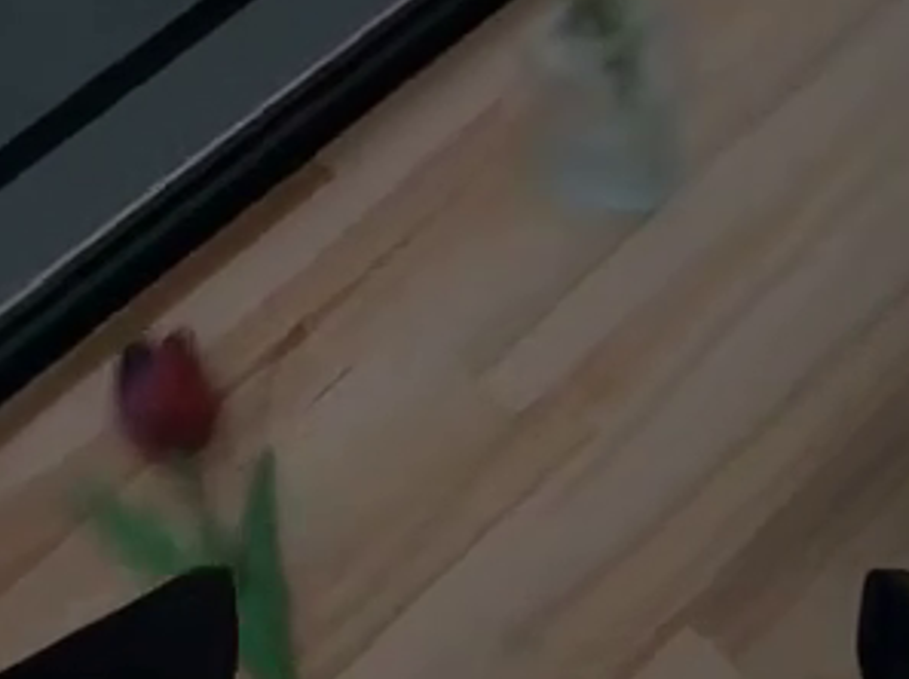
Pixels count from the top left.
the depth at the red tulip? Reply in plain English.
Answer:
Approximately 36 cm.
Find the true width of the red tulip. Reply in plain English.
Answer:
3 cm or so.
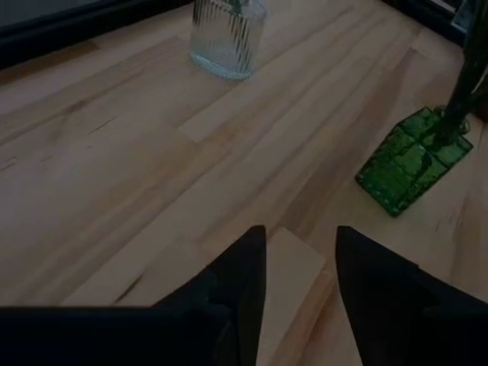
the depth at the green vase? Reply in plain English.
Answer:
Approximately 26 cm.
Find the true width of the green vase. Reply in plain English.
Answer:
5 cm or so.
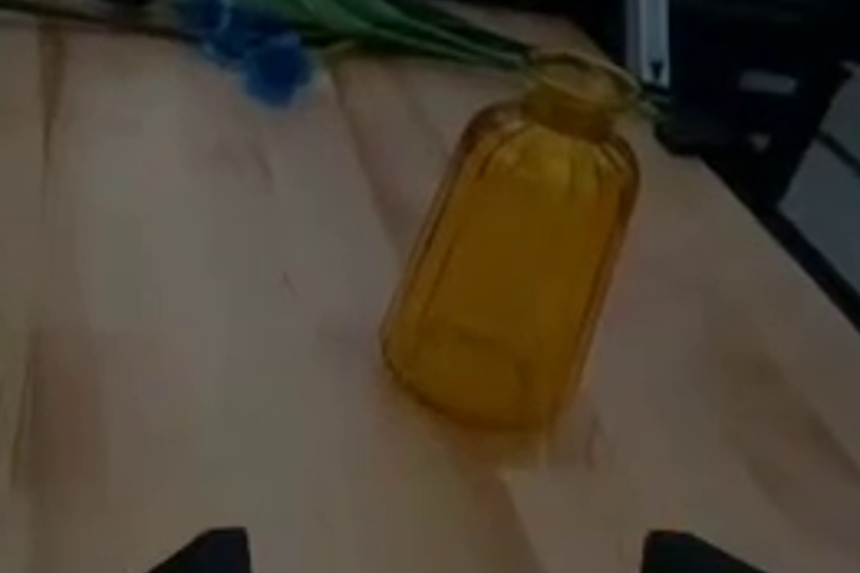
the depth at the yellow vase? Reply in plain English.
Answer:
Approximately 33 cm.
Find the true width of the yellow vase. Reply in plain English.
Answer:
6 cm or so.
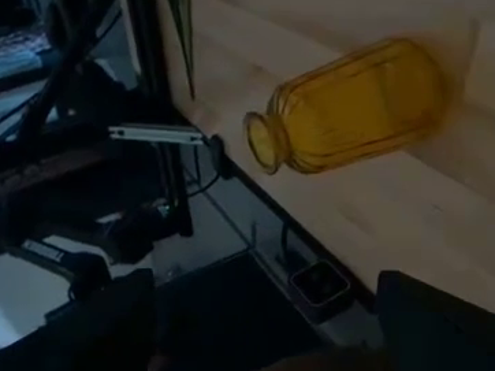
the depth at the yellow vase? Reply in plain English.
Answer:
Approximately 24 cm.
